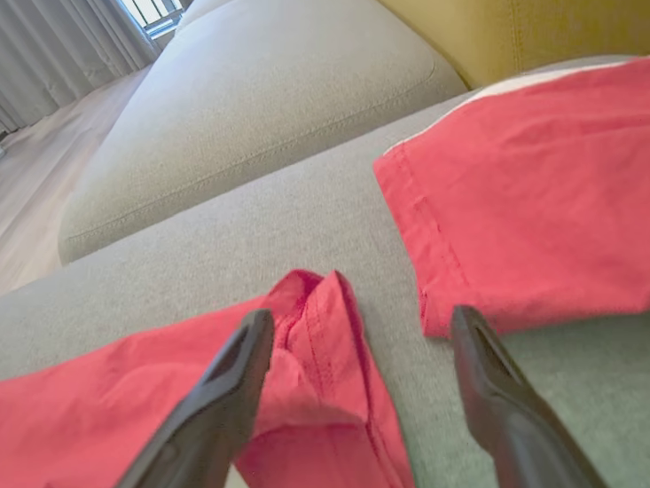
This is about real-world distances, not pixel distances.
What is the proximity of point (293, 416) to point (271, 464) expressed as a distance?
27 millimetres

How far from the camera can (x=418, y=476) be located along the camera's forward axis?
0.447ft

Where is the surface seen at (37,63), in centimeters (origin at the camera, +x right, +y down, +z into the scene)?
(-206.6, -129.5, 336.4)

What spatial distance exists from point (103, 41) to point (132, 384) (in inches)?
149.18

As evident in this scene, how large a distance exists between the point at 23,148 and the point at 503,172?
11.256 ft

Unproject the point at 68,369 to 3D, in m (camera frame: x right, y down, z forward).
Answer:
(-0.129, 0.064, 0.222)

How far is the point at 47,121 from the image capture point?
10.881 feet

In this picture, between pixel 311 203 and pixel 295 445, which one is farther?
pixel 311 203

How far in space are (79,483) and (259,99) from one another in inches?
18.78

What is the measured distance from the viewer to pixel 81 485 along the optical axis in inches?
6.32

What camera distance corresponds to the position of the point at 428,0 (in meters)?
0.590

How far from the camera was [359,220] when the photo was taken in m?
0.255

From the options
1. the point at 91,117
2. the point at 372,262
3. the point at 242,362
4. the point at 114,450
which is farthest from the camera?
the point at 91,117

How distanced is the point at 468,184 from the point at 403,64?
0.381 metres

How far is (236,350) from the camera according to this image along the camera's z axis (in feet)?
0.311

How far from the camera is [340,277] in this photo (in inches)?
7.54

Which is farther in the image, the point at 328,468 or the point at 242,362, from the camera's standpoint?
the point at 328,468

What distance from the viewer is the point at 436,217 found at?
195mm

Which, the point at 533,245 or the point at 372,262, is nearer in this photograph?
the point at 533,245

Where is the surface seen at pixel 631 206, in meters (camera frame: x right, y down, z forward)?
(0.104, -0.013, 0.141)

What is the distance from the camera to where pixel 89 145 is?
229.9 centimetres

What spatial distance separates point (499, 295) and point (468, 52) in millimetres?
448

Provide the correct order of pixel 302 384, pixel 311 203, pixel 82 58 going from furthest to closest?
pixel 82 58 → pixel 311 203 → pixel 302 384
